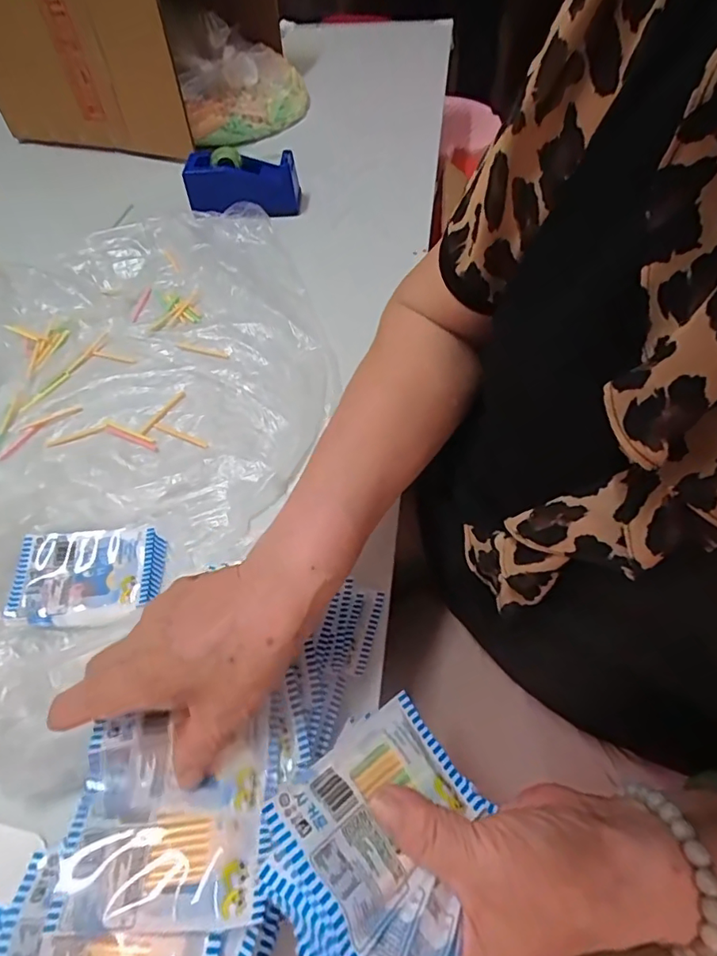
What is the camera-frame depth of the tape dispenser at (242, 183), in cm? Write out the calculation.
Edge pixels: (184, 183), (299, 183)
Real size parallel to the image plane ~ 15.7 cm
Apparent size = 299 - 184 = 115 px
Focal length ~ 510 px
Distance from the camera = focal length * real size / apparent size = 510 * 15.7 / 115 = 69.6 cm
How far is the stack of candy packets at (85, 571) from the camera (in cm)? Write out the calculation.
Edge pixels: (12, 582), (165, 573)
Real size parallel to the image plane ~ 12.0 cm
Apparent size = sqrt((165 - 12)**2 + (582 - 573)**2) = 153 px
Distance from the camera = focal length * real size / apparent size = 510 * 12.0 / 153 = 40.0 cm
